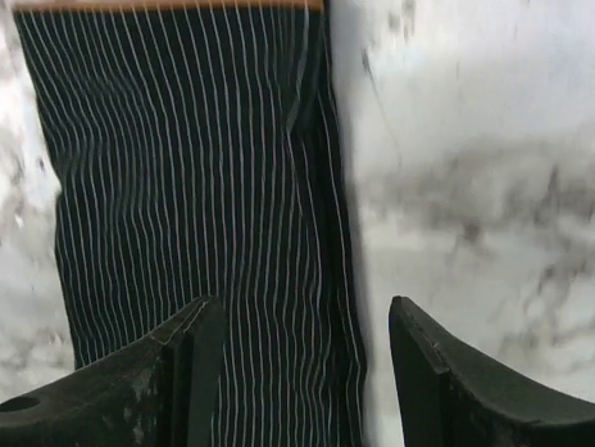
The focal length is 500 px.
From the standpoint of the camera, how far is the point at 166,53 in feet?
0.690

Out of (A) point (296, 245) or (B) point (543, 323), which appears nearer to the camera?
(B) point (543, 323)

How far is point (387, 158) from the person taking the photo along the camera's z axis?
18.7 centimetres

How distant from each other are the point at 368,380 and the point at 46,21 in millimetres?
214

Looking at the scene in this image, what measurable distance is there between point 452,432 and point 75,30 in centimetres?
22.8

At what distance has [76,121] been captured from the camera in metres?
0.252

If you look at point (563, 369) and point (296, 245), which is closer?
point (563, 369)

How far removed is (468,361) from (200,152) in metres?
0.160

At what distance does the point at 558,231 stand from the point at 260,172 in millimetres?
114

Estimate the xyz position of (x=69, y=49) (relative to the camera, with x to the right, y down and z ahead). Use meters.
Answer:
(-0.103, -0.078, 0.235)

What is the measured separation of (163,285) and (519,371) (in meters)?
0.170

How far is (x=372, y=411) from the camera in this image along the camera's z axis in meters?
0.222

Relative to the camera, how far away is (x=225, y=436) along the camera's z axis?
26.3 centimetres

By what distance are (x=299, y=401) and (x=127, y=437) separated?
16.7 cm

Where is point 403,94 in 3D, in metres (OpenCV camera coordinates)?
(0.038, -0.046, 0.178)

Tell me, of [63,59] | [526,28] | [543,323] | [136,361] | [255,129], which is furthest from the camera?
[63,59]

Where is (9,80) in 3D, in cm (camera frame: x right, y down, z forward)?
(-15.2, -7.5, 27.5)

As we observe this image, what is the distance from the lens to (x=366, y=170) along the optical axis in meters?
0.193

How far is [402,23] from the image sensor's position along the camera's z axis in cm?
17.2

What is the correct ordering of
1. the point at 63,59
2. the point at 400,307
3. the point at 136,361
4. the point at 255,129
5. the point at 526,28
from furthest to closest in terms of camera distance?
the point at 63,59
the point at 255,129
the point at 526,28
the point at 400,307
the point at 136,361

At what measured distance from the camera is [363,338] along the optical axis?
214 millimetres

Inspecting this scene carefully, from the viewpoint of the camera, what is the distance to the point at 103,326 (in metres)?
0.287
